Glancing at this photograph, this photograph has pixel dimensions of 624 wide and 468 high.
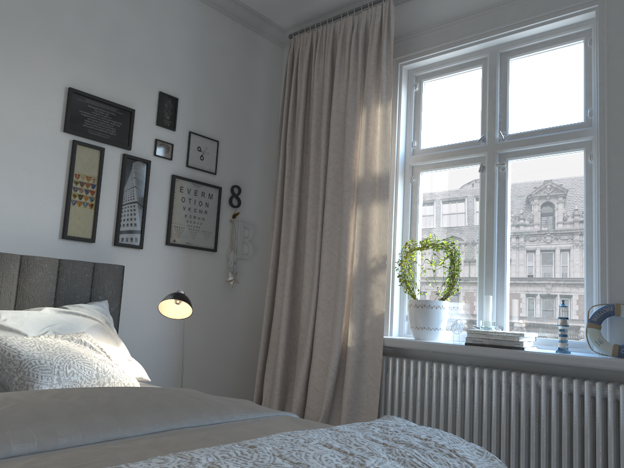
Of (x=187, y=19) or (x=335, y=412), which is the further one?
(x=187, y=19)

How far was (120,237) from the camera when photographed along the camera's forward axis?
2.89 meters

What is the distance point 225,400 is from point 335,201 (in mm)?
1624

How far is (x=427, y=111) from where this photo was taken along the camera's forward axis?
3.21 metres

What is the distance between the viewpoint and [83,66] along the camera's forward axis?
278cm

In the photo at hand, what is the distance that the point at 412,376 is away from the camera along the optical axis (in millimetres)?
2757

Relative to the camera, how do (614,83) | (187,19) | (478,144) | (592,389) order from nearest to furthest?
1. (592,389)
2. (614,83)
3. (478,144)
4. (187,19)

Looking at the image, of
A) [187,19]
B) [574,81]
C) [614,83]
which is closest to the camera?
[614,83]

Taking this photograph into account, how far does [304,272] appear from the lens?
10.4 feet

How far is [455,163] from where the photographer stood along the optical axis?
3.02m

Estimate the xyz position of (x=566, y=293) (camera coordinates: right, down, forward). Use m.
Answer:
(1.21, 0.24, 2.58)

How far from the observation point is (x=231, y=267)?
135 inches

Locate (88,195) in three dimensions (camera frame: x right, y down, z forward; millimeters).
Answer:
(-1146, -249, 2766)

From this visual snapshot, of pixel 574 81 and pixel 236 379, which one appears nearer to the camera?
pixel 574 81

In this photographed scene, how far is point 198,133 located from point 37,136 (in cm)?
98

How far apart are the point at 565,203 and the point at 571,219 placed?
9 centimetres

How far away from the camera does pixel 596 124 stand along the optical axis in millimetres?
2474

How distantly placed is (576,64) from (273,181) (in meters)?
1.99

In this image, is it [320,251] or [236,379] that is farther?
[236,379]

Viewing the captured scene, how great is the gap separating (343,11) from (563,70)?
1441 mm

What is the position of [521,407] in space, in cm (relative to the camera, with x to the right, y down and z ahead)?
(93, 72, 239)

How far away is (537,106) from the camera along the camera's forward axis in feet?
9.13

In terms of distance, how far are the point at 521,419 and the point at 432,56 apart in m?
2.00
